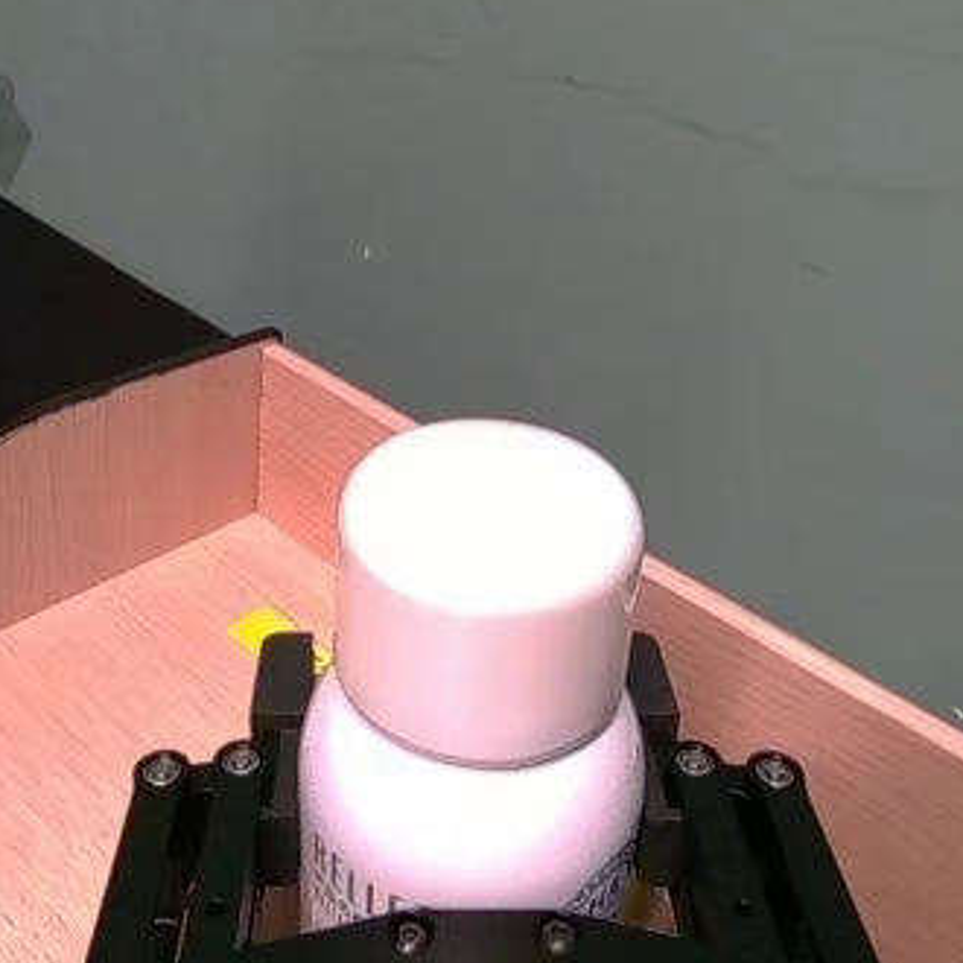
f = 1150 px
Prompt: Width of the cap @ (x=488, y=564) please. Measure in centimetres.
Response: A grasp on the cap @ (x=488, y=564) requires a jaw opening of about 3.2 centimetres.

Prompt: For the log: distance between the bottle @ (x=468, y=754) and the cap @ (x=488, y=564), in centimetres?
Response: Measured in 3D, the distance from the bottle @ (x=468, y=754) to the cap @ (x=488, y=564) is 2.0 centimetres.

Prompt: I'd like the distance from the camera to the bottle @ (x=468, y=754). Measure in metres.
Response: The camera is separated from the bottle @ (x=468, y=754) by 0.119 metres.

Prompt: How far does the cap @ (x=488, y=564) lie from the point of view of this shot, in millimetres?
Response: Along the camera's viewing axis, the cap @ (x=488, y=564) is 117 millimetres out.

